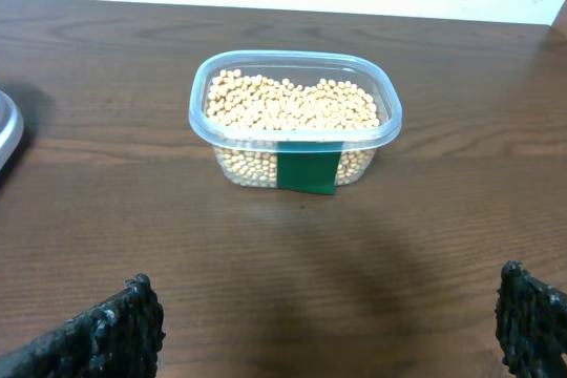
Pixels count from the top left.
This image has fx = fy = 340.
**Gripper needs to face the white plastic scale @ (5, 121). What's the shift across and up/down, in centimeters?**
That's 25.9 cm to the left and 0.6 cm up.

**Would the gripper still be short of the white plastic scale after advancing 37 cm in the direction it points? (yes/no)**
No.

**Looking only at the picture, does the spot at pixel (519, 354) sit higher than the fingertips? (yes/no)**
No.

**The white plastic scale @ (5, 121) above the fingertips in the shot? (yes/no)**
Yes.

